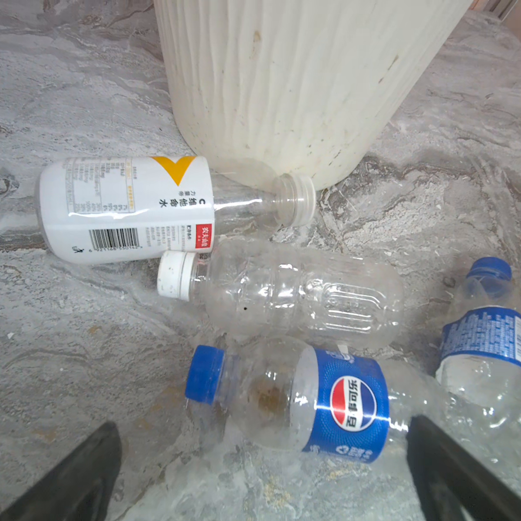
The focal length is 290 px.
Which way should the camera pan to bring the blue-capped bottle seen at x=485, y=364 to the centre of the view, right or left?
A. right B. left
A
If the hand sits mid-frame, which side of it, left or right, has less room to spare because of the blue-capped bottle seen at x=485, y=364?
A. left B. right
B
